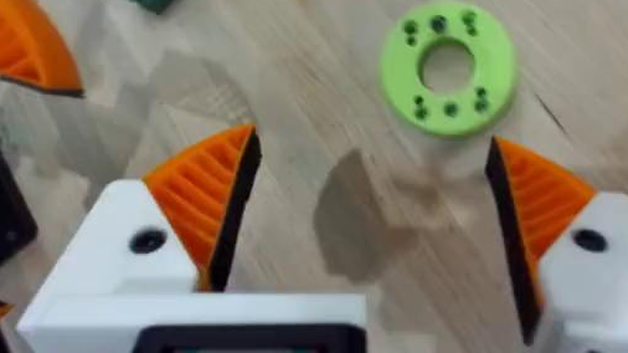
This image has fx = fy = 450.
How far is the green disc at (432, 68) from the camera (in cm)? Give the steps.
True span ≈ 8.9 cm
Edges: (381, 68), (516, 68)
Apparent span = 516 − 381 = 135 px
Depth = focal length × true span ÷ apparent span = 450 × 8.9 ÷ 135 = 29.7 cm
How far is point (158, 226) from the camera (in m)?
0.149
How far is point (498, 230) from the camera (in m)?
0.299
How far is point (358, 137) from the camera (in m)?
0.330
